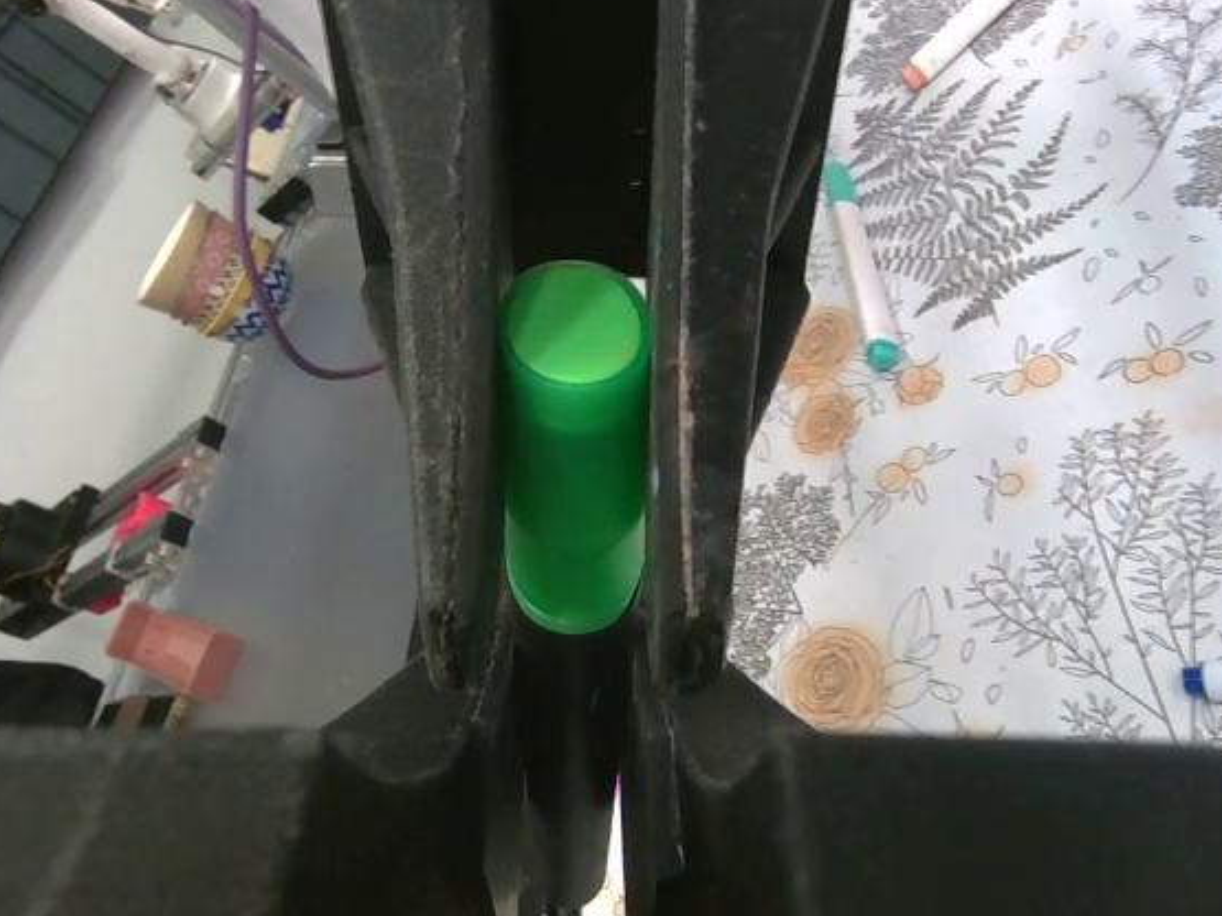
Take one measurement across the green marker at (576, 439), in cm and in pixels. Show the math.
Actual size ≈ 4.2 cm
Edge pixels: (576, 263), (576, 633)
Size in pixels = 633 − 263 = 370 px
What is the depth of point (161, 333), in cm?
235.5
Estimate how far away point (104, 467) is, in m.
2.17
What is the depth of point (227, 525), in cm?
74.5
